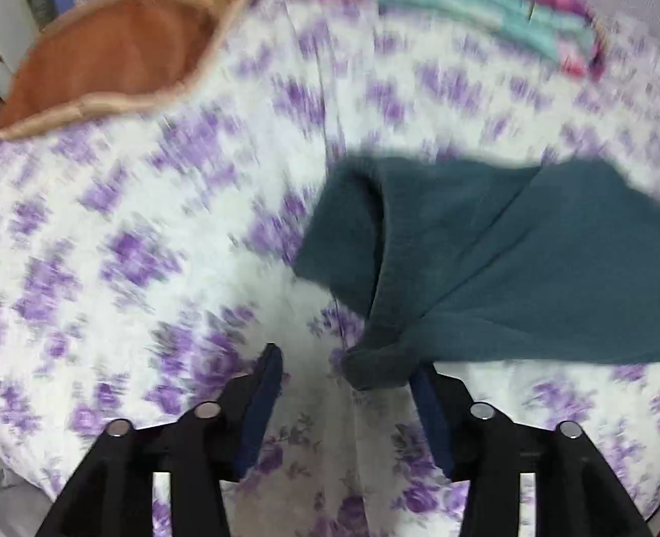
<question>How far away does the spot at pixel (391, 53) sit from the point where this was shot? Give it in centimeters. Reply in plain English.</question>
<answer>It's about 23.3 cm away.</answer>
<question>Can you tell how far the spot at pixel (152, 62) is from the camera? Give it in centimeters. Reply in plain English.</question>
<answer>It's about 20.6 cm away.</answer>
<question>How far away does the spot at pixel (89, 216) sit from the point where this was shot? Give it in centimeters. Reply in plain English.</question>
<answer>Maybe 17.8 cm.</answer>
